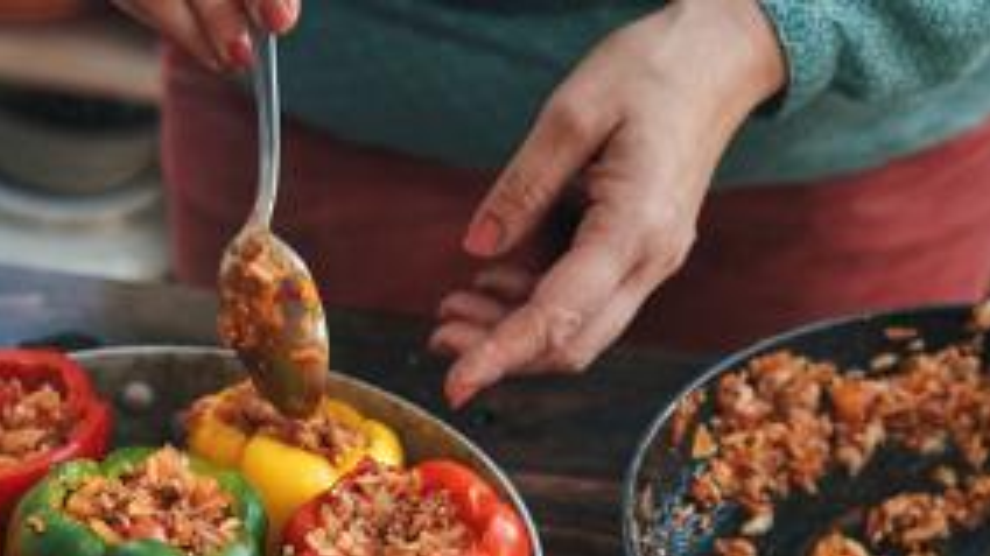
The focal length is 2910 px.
the metal spoon at <274, 278> physical width: 35 millimeters
